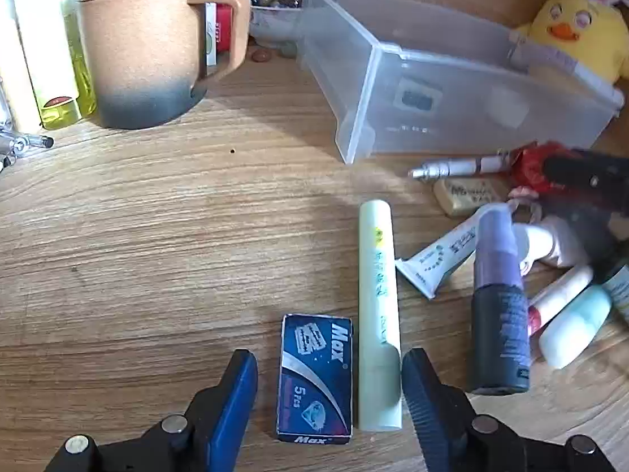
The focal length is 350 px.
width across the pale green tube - 1.6 cm.
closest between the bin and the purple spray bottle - The purple spray bottle.
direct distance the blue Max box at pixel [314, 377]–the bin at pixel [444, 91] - 16.7 cm.
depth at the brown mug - 14.4 cm.
